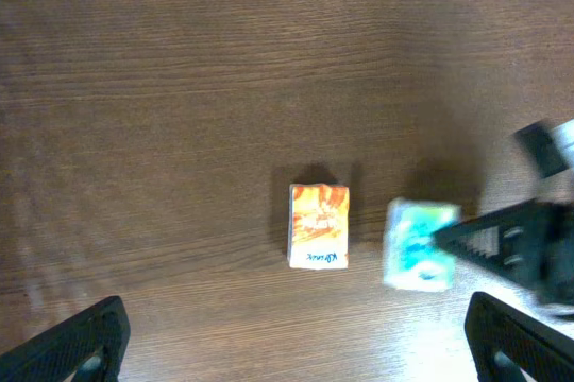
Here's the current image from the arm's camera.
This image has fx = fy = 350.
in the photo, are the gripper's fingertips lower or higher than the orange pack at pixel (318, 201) lower
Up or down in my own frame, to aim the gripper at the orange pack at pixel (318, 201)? down
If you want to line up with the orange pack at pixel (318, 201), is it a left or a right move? right
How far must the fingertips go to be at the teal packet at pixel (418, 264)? 24.1 cm
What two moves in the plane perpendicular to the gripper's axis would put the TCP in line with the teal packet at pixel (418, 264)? right 10.6 cm / down 12.3 cm
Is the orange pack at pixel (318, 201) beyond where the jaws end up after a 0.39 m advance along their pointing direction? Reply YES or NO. NO
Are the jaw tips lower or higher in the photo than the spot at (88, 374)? higher
